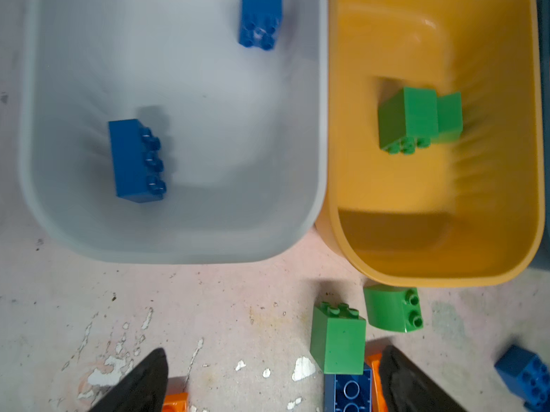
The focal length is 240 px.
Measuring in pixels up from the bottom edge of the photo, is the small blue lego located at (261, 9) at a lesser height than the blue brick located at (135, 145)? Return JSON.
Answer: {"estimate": "no"}
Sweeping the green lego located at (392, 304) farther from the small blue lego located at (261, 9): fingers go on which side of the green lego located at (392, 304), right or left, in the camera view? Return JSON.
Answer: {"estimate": "left"}
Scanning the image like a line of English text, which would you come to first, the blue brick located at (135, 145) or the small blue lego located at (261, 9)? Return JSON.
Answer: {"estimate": "the blue brick"}
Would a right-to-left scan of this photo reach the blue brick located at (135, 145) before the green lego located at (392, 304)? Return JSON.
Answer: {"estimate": "no"}
